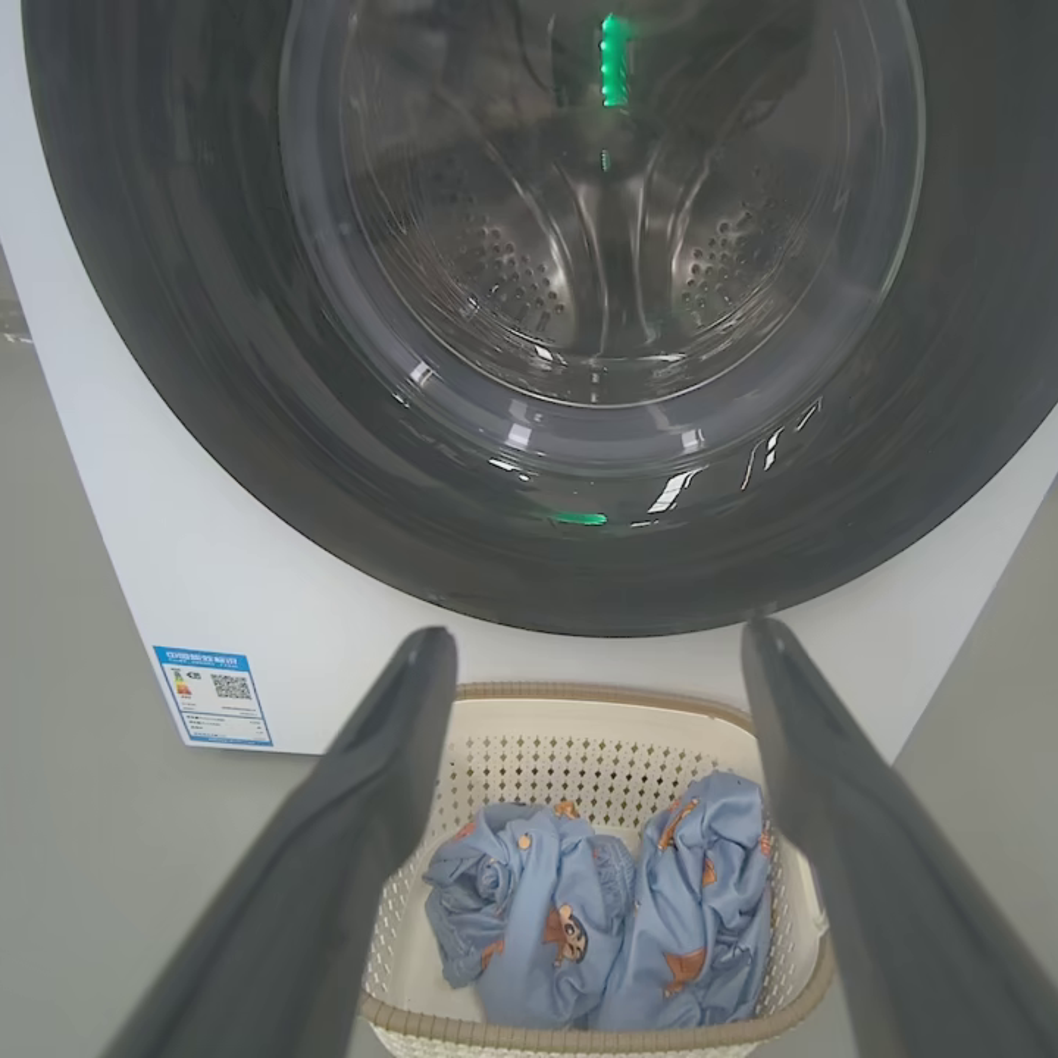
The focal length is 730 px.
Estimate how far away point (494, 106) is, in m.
0.353
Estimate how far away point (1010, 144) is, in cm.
30.2
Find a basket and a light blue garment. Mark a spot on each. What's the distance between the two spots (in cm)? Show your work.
Basket: at (603, 747), depth ≈ 54.5 cm
Light blue garment: at (695, 957), depth ≈ 42.1 cm
Gap across the image ≈ 10.0 cm
Depth gap = 54.5 - 42.1 = 12.4 cm
Straight-line distance = √(gap across the image² + depth gap²) = √(10.0² + 12.4²) = 15.9 cm
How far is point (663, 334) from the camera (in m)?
0.422
